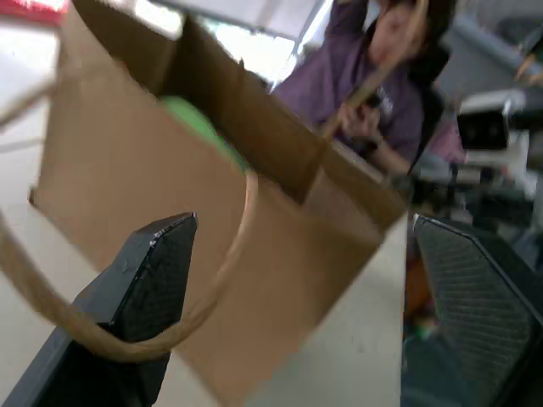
**Is the point at (293, 264) less than 13 inches from the camera?**
Yep.

**please estimate depth for the point at (445, 245)
In inches, please. Reply in plain English.**
Its depth is about 3.3 inches.

**Compute the norm of the vector from the point at (59, 153) to the point at (319, 137). In inches, please. Reply in plain English.**
Roughly 6.7 inches.

**Which is closer to where the photo was taken from, the point at (311, 306) or the point at (524, 114)? Reply in plain English.**
It looks like the point at (311, 306) is nearer.

**How far does the point at (59, 153) lie from the point of view of this shot, in inches? Reply in plain English.**
The point at (59, 153) sits about 8.1 inches away.

**distance from camera to the point at (319, 137), in inches? Reply in plain English.**
I'd say 9.4 inches.

**Estimate depth: the point at (141, 246). In inches, please. Reply in plain English.**
Its depth is about 2.8 inches.

**how far is the point at (141, 246) from the point at (311, 306) in real life
In inches, please. Reply in plain English.**
4.4 inches or so.

